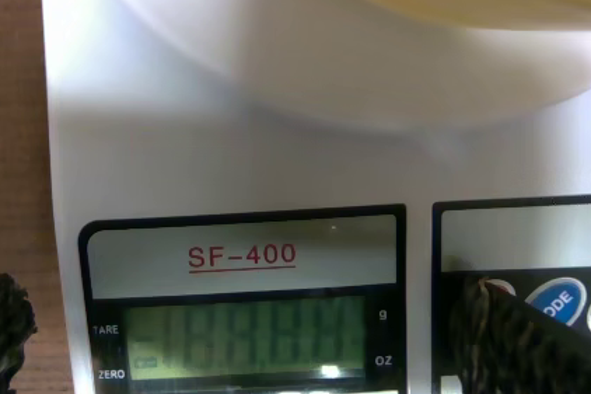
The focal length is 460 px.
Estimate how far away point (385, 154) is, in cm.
9.2
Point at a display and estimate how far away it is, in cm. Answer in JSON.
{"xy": [290, 335], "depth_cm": 9.7}
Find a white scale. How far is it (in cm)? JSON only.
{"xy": [172, 149], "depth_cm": 9.3}
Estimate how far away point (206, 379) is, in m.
0.10
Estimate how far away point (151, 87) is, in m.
0.09
